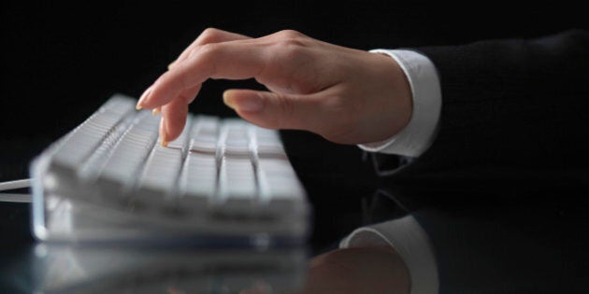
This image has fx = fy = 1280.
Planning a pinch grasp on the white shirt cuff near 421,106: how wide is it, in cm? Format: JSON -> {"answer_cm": 7.4}
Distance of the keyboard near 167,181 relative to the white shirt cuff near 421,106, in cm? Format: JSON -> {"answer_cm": 27.1}
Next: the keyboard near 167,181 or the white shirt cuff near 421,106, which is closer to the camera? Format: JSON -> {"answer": "keyboard"}
